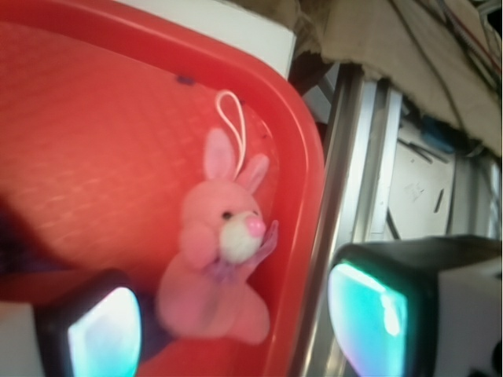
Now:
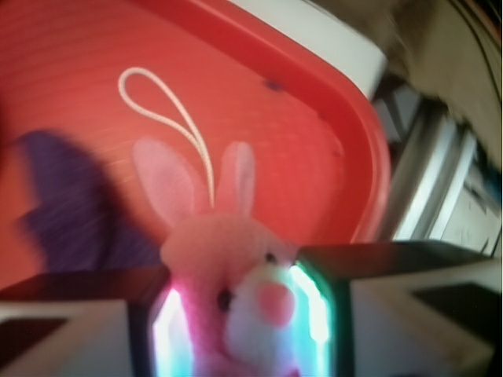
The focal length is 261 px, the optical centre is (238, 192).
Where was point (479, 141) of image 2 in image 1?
[404, 94]
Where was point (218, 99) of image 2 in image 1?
[129, 103]
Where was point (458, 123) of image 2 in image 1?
[377, 81]
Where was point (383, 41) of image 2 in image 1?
[292, 23]
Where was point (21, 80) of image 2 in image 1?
out of view
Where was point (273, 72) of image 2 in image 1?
[181, 67]
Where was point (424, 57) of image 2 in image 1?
[331, 27]
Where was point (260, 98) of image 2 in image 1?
[174, 95]
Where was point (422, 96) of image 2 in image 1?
[338, 64]
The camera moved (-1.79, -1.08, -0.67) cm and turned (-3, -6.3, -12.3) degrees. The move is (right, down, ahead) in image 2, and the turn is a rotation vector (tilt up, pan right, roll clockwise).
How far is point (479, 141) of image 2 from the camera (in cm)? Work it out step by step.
Match in image 1: (404, 94)
Lens distortion: too large to triangulate
Estimated depth: about 14.4 cm
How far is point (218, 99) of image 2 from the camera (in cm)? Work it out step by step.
Match in image 1: (129, 103)
Lens distortion: small
Corrected for the turn = (129, 103) rotated by (3, 6.3, 12.3) degrees = (181, 73)
Shift in x = 181 - 218 = -37 px
Pixels from centre = 181 - 238 = -57 px
Depth = (focal length * move right - pixels from centre * move ahead) / shift = (261 * (-1.79) - (-57) * (-0.67)) / (-37) = (-467.19 - 38.19) / (-37) = -505.38 / (-37) = 13.7 cm
